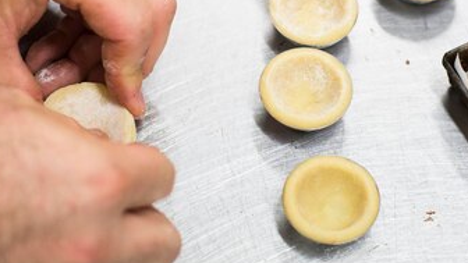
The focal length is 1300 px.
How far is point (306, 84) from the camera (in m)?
0.740
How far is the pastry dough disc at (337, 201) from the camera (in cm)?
70.9
